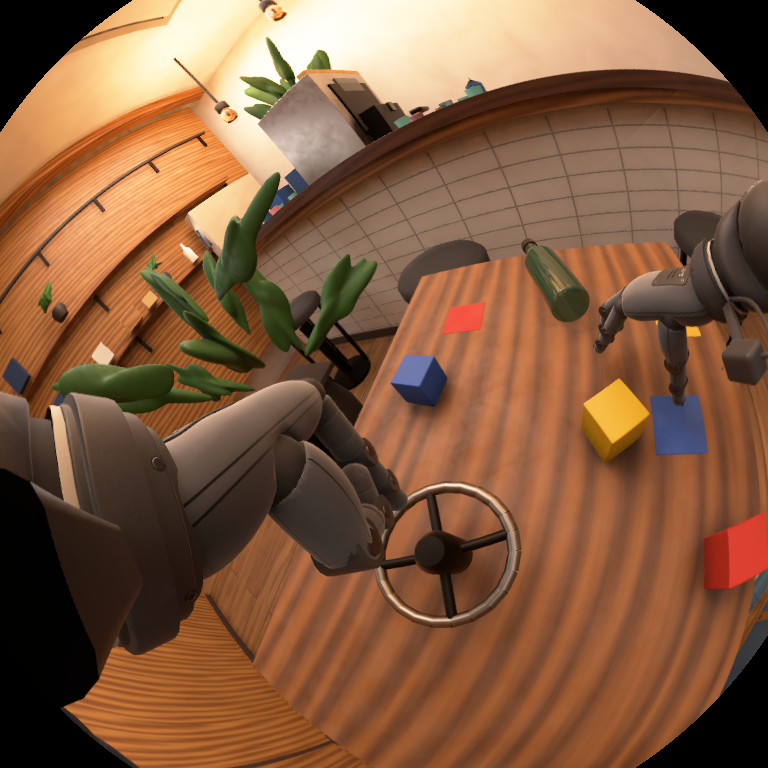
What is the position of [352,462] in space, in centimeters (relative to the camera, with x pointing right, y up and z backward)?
(-1.7, -4.2, -14.5)

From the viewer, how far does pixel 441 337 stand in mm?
484

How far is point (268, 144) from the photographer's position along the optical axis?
6.102 ft

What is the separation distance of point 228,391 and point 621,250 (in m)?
1.570

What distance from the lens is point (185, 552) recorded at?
0.038 metres

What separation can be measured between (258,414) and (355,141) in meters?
1.488

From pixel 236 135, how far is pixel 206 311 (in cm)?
202.0

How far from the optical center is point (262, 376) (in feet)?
8.394

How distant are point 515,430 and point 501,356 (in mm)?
125

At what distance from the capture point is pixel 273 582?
1231 millimetres

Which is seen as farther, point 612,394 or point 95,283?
point 95,283

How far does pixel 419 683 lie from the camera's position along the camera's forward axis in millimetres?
168

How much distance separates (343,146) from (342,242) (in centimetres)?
57.4

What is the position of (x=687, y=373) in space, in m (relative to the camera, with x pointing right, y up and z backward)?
(0.378, 0.013, -0.194)

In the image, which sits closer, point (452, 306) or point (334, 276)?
point (452, 306)

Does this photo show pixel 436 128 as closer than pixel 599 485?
No

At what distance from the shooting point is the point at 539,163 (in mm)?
725

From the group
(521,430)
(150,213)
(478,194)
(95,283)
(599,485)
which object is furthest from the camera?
(150,213)

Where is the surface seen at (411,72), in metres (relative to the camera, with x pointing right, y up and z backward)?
(0.200, 2.264, -1.072)

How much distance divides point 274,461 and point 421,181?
4.360ft

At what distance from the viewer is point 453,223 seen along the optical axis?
1136 millimetres

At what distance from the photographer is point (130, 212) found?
124.3cm

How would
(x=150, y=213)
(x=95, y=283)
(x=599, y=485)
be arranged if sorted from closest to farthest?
(x=599, y=485)
(x=95, y=283)
(x=150, y=213)
